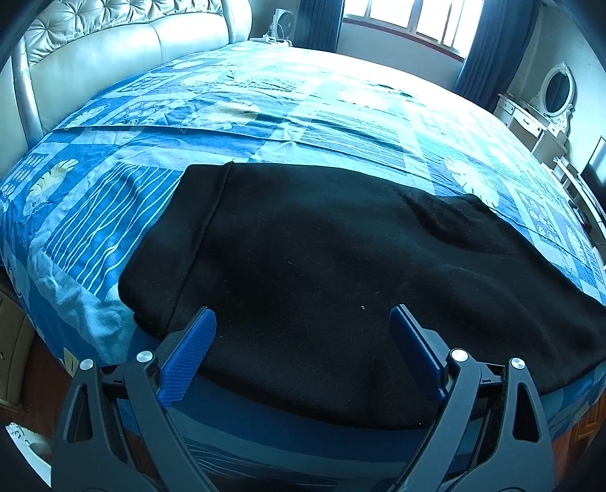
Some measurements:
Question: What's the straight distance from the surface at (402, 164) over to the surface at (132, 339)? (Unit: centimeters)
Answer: 34.0

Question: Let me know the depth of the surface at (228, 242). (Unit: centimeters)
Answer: 14.4

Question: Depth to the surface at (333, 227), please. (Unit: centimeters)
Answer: 15.4

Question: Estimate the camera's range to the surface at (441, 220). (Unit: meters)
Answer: 0.183

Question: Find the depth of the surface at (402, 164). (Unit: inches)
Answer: 10.9

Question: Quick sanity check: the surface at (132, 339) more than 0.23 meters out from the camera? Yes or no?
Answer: no

